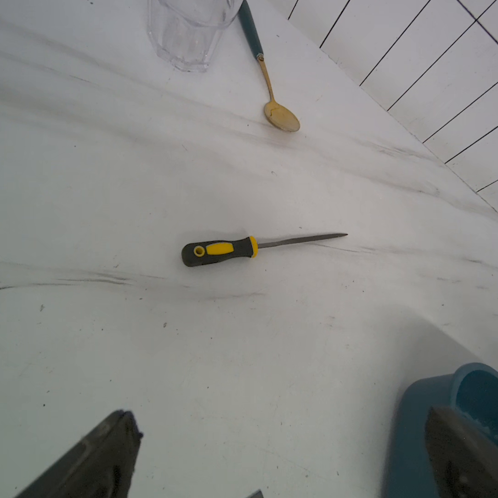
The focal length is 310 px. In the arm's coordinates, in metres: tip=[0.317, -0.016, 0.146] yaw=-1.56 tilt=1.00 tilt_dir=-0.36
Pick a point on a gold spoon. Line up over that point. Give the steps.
Gold spoon: at (279, 115)
Going straight down, the gripper lands at: (171, 409)
Gap right in the picture ≈ 0.078 m
Gap up in the picture ≈ 0.264 m
Picture right, in the arm's axes = (cos(yaw), sin(yaw)) = (cos(-1.56), sin(-1.56)) = (0.011, -1.000)
Picture up, in the arm's axes = (-sin(yaw), cos(yaw)) = (1.000, 0.011)
Move = gap right × picture right + gap up × picture up = 0.078 × (0.011, -1.000) + 0.264 × (1.000, 0.011) = (0.265, -0.075) m
Target = tip + move = (0.317, -0.016) + (0.265, -0.075) = (0.582, -0.091) m
Distance to move = √(0.265² + (-0.075)²) = 0.275 m
Lined up before the move (within 0.02 m)? 0.275 ≥ 0.02, so no
